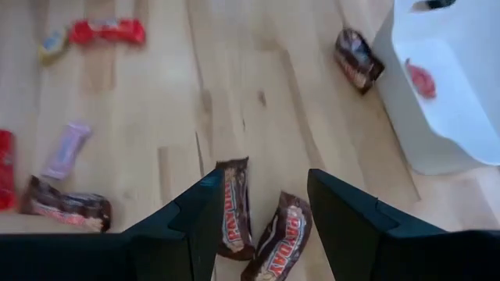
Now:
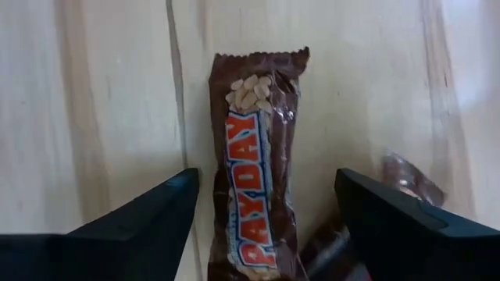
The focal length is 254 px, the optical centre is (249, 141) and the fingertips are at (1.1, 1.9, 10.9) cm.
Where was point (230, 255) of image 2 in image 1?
[224, 238]
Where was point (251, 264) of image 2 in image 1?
[231, 240]
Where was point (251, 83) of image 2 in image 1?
[228, 171]
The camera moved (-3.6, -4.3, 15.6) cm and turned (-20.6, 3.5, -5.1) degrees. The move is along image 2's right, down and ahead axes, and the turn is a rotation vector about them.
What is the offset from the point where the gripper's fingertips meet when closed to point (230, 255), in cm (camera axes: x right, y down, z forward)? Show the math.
In image 1: (224, 238)
Lens distortion: small
With the camera's turn undone = (224, 238) rotated by (20.6, -3.5, 5.1) degrees = (206, 140)
Disparity in y = 140 - 255 = -115 px
Pixels from centre = 140 - 141 = -1 px
Depth = (focal length · move down - pixels from centre · move ahead) / disparity = (254 · (-4.3) - (-1) · 15.6) / (-115) = (-1092.2 - (-15.6)) / (-115) = -1076.6 / (-115) = 9.4 cm
Right of the camera = (x - centre x) · depth / focal length = (230 - 249) · 9.4 / 254 = -0.7 cm
Down from the camera = (y - centre y) · depth / focal length = (255 - 141) · 9.4 / 254 = 4.2 cm
Offset = (right, down, depth) - fingertips = (-0.7, 4.2, 9.4) - (1.1, 1.9, 10.9) = (-1.8, 2.3, -1.5) cm
Would closing now pinch that exact spot? maybe
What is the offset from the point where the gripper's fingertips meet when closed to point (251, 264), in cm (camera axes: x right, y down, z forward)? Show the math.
In image 1: (231, 240)
Lens distortion: small
With the camera's turn undone = (231, 240) rotated by (20.6, -3.5, 5.1) degrees = (213, 142)
Disparity in y = 142 - 264 = -122 px
Pixels from centre = 142 - 141 = 1 px
Depth = (focal length · move down - pixels from centre · move ahead) / disparity = (254 · (-4.3) - 1 · 15.6) / (-122) = (-1092.2 - 15.6) / (-122) = -1107.8 / (-122) = 9.1 cm
Right of the camera = (x - centre x) · depth / focal length = (251 - 249) · 9.1 / 254 = 0.1 cm
Down from the camera = (y - centre y) · depth / focal length = (264 - 141) · 9.1 / 254 = 4.4 cm
Offset = (right, down, depth) - fingertips = (0.1, 4.4, 9.1) - (1.1, 1.9, 10.9) = (-1.0, 2.5, -1.8) cm
Would closing now pinch that exact spot? maybe
